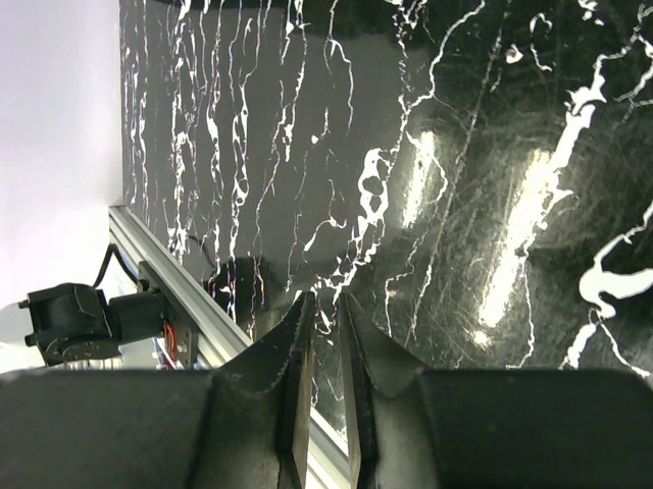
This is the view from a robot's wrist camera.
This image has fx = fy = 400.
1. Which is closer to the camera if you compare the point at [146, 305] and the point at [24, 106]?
the point at [146, 305]
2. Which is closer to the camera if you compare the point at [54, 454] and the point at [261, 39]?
the point at [54, 454]
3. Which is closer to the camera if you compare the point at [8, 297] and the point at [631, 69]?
the point at [631, 69]
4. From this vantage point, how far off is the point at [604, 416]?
approximately 1.2 inches
